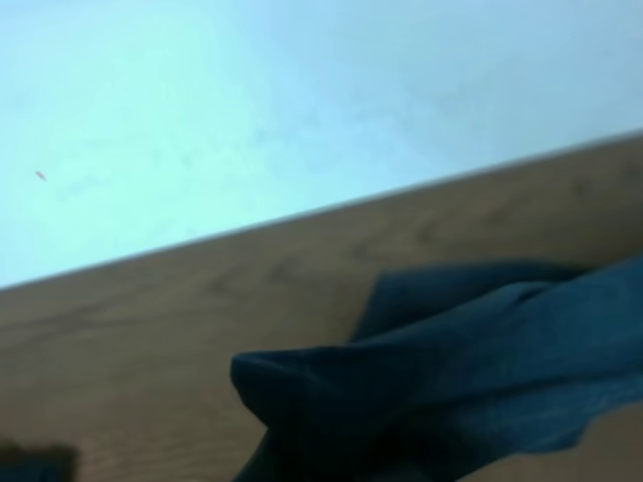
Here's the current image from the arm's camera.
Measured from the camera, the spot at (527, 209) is 614 millimetres away.
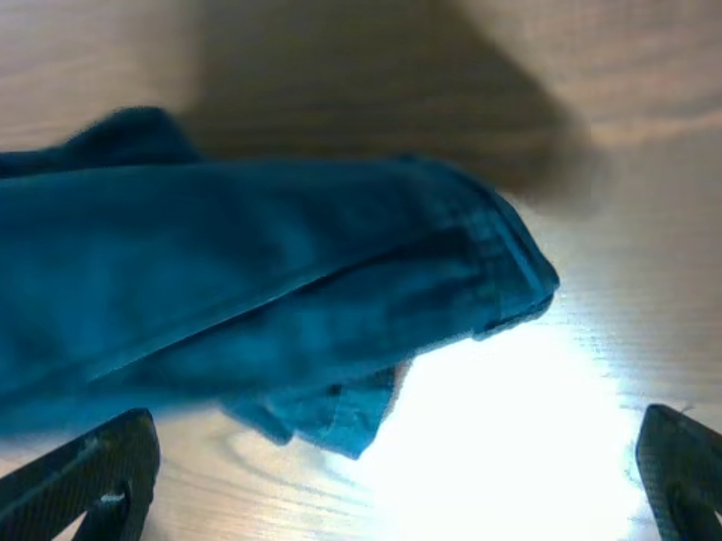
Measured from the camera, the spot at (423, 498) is 383 millimetres away.
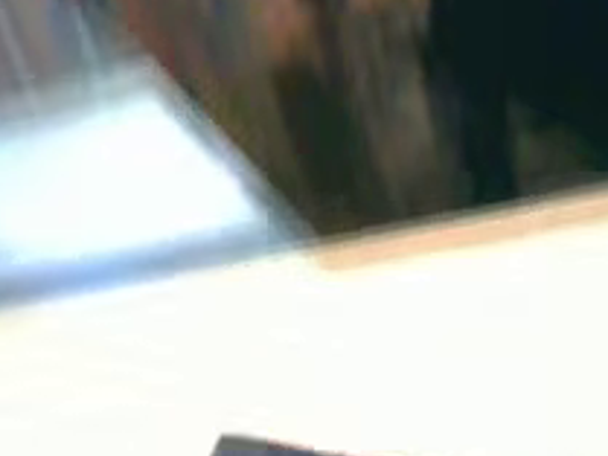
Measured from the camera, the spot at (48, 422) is 490 millimetres away.
